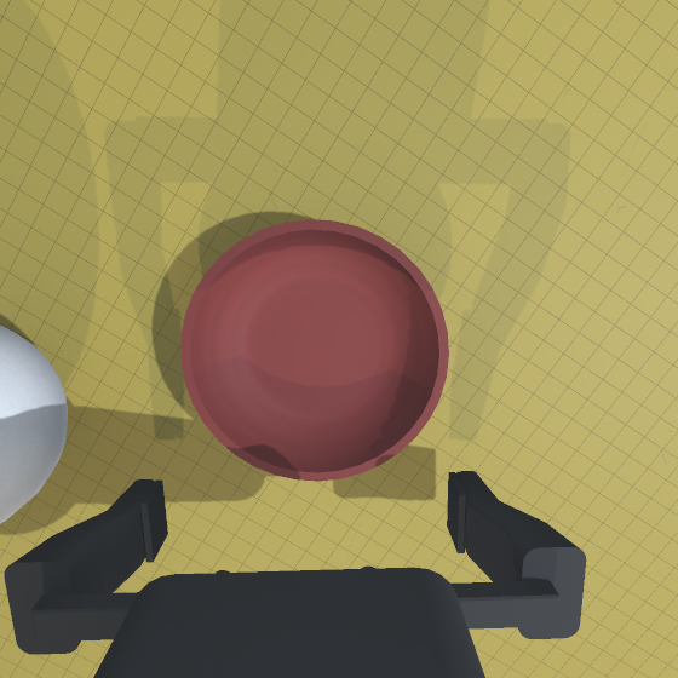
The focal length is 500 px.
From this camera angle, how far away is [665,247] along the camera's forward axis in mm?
167

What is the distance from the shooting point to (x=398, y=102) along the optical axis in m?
0.158

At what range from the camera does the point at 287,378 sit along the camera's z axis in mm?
172

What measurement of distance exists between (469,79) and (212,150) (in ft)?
0.278

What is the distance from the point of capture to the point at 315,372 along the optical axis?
0.562 ft

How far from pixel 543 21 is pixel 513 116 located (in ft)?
0.094

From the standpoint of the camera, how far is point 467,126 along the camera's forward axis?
0.160m

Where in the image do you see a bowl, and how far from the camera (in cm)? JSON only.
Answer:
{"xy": [314, 350], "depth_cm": 17.0}

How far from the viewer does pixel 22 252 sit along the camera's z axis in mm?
167

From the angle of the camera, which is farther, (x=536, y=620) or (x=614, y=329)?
(x=614, y=329)

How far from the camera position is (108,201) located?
16.4 centimetres

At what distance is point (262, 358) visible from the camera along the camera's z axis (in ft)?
0.559

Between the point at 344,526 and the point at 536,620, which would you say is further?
the point at 344,526

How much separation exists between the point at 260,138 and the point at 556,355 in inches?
4.88

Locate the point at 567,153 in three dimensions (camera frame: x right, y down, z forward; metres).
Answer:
(0.074, -0.060, 0.161)

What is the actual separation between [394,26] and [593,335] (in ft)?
0.397

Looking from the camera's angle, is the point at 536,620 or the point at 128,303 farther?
the point at 128,303

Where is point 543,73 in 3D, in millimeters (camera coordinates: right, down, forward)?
(64, -84, 157)
